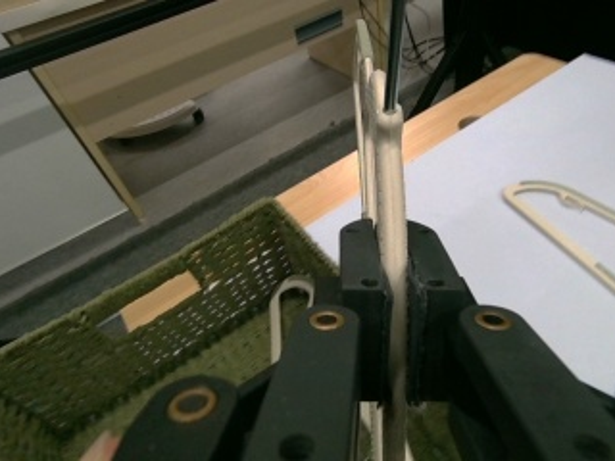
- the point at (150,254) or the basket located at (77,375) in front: the basket located at (77,375)
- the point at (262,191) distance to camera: 1.5 m
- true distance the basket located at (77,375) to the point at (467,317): 0.4 m
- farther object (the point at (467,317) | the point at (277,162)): the point at (277,162)
